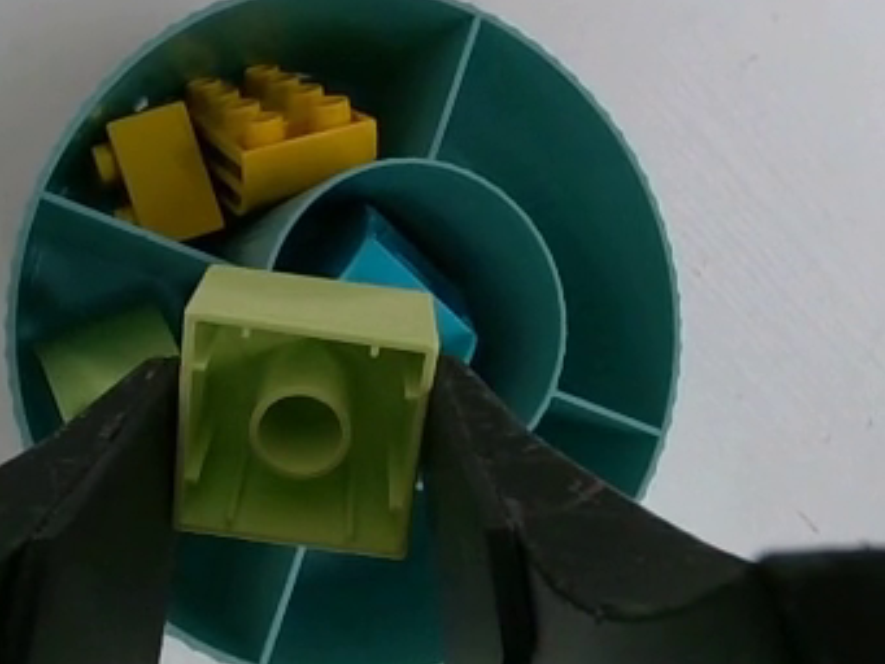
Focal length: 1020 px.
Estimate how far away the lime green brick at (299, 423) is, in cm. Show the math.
Actual span: about 3.6 cm
Opposite edges: (285, 543), (318, 278)
Span in the image = sqrt((318 - 285)^2 + (543 - 278)^2) = 267 px
Distance from the camera = focal length * actual span / span in the image = 1020 * 3.6 / 267 = 13.8 cm
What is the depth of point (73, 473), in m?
0.10
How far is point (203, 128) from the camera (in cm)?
23.8
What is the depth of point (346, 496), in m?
0.14
